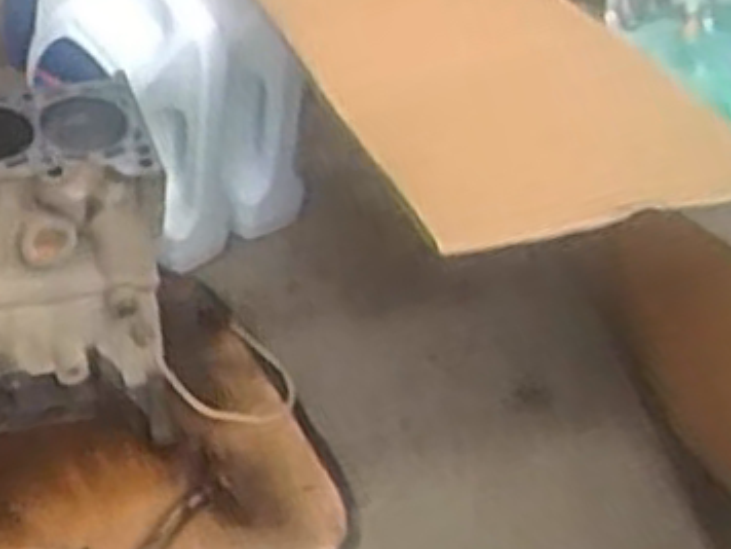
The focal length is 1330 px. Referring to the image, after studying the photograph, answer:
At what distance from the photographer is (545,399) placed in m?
1.201

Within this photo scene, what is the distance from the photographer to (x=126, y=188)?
0.998m

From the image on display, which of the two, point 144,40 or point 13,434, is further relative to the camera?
point 144,40

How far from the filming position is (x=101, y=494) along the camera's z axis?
3.333 feet

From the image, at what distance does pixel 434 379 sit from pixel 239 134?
0.993 ft

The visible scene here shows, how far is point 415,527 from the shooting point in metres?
1.060

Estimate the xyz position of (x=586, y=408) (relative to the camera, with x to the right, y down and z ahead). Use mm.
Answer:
(177, 109, 1178)

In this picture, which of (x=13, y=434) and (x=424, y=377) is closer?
(x=13, y=434)

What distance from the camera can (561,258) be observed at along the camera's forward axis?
1.212 meters

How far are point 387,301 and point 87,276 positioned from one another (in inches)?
14.07

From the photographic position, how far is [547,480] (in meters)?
1.105

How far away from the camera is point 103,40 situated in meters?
1.193

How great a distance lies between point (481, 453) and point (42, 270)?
1.268 ft

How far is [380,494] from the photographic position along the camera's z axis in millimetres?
1071

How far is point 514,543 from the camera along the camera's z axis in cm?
106.6

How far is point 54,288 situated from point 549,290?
449mm

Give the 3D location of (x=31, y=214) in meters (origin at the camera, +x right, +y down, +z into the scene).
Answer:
(-0.253, -0.044, 0.991)

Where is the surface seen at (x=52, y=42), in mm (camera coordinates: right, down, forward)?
(-295, -220, 1231)

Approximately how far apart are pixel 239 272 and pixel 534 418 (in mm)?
315

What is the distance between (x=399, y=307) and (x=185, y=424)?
0.959 ft
